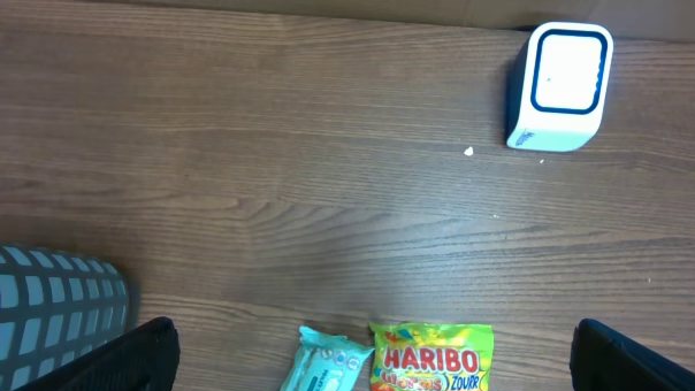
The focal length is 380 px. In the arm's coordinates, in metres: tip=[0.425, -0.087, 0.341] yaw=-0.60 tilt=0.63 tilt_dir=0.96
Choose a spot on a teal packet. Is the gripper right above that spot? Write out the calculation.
Teal packet: pixel (330, 357)
Spot straight below the gripper: (364, 289)
Gap right in the picture ≈ -0.034 m
Gap up in the picture ≈ -0.069 m
Picture right, in the arm's axes = (cos(yaw), sin(yaw)) = (cos(-0.60), sin(-0.60)) = (0.825, -0.565)
Picture up, in the arm's axes = (-sin(yaw), cos(yaw)) = (0.565, 0.825)
Move = gap right * picture right + gap up * picture up = -0.034 * (0.825, -0.565) + (-0.069) * (0.565, 0.825) = (-0.067, -0.038) m
New position = tip + move = (0.425, -0.087) + (-0.067, -0.038) = (0.358, -0.125) m
Length of the move = sqrt((-0.067)^2 + (-0.038)^2) = 0.077 m
Lined up (within 0.02 m)? 0.077 >= 0.02, so no
